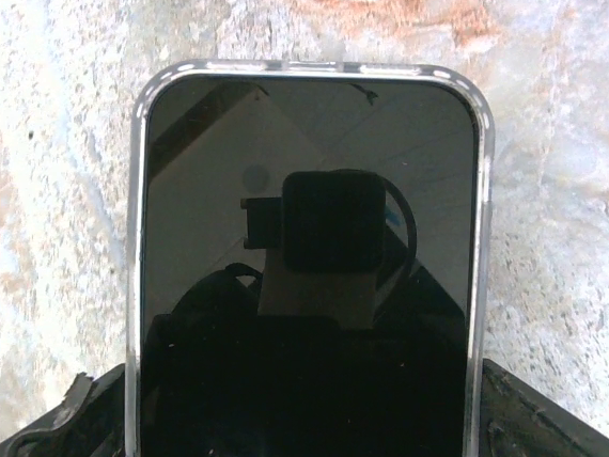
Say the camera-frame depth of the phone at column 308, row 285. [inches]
3.5 in.
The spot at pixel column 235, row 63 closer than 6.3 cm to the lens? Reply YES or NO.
NO.
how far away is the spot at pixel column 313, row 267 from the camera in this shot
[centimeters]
8.9 cm.
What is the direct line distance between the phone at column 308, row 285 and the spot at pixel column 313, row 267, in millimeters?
4 mm.
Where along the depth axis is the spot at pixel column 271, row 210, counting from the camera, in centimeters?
9.0 cm.
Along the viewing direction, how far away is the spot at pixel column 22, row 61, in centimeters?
12.4 cm.
